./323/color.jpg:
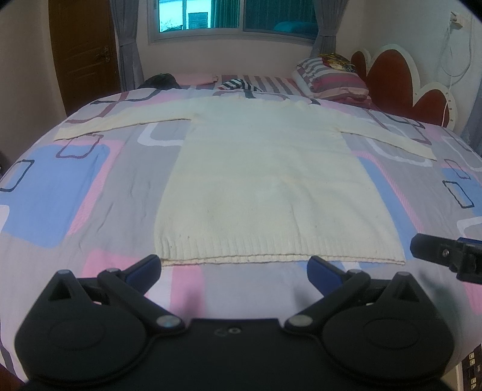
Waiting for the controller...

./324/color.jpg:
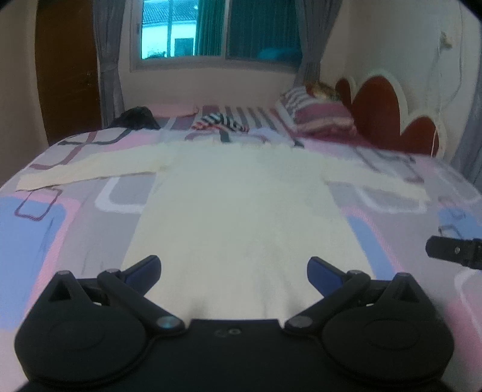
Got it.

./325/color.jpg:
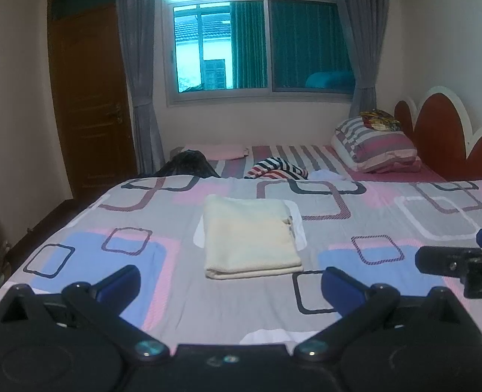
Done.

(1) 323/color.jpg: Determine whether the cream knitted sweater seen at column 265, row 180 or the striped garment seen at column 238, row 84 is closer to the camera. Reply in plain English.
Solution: I'd say the cream knitted sweater.
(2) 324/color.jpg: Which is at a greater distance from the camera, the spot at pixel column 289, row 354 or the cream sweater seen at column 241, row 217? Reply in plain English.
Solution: The cream sweater seen at column 241, row 217 is further.
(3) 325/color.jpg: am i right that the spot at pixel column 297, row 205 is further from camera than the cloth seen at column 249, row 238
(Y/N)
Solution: Y
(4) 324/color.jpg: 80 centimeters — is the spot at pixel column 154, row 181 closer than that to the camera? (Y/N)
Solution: Y
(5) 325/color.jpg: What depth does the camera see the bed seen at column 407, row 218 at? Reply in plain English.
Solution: Close to 66.2 centimeters.
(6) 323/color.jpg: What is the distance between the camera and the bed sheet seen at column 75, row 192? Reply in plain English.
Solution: I'd estimate 31.1 centimeters.
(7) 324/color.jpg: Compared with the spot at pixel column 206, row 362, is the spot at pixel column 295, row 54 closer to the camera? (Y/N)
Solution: N
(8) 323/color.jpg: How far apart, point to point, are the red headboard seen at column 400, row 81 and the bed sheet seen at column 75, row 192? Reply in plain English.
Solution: Approximately 192.6 centimeters.
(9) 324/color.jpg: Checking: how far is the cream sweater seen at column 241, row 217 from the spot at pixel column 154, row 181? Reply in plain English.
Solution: Somewhere around 19.5 centimeters.
